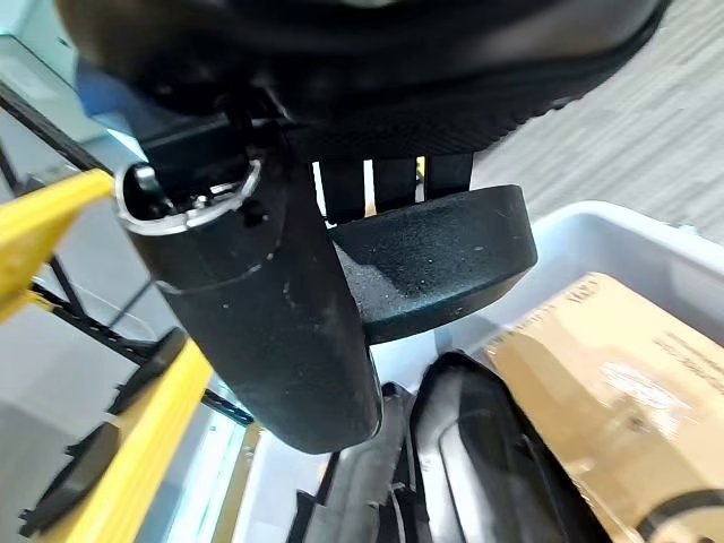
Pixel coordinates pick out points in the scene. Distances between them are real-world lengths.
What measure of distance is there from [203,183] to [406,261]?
0.046 m

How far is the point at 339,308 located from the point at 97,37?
54mm

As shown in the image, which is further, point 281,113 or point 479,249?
point 479,249

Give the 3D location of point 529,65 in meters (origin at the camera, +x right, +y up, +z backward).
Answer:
(0.024, 0.030, -0.047)

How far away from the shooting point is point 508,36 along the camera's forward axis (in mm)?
43

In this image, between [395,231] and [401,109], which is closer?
[401,109]

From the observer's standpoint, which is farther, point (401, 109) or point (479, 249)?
point (479, 249)

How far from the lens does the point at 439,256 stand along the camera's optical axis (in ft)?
0.268

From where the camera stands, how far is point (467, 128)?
0.061 m

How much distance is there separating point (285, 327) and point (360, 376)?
0.077 feet

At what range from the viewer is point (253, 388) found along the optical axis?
73mm

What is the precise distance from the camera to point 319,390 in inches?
2.98

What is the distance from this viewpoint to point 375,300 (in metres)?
0.078

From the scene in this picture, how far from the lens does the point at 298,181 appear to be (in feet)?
0.199

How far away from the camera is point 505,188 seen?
0.088m

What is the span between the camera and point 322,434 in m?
0.085

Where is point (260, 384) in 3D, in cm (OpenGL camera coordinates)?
(-2.1, -2.2, -7.2)

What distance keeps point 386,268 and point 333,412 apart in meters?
0.036

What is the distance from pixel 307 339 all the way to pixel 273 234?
0.075 ft

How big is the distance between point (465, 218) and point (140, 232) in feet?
0.225

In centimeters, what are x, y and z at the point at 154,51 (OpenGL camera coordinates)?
(-2.6, 2.9, -4.2)
